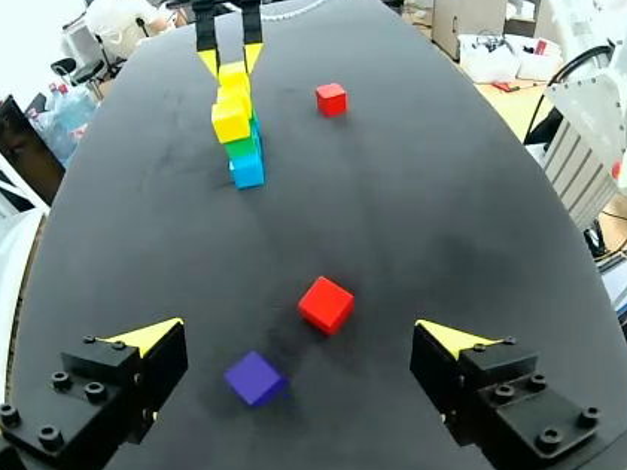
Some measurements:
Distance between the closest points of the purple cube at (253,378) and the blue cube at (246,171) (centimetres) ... 18 centimeters
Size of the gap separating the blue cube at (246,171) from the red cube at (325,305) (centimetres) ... 14 centimeters
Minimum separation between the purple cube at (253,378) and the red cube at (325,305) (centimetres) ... 4 centimeters
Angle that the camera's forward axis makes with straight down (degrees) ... 32°
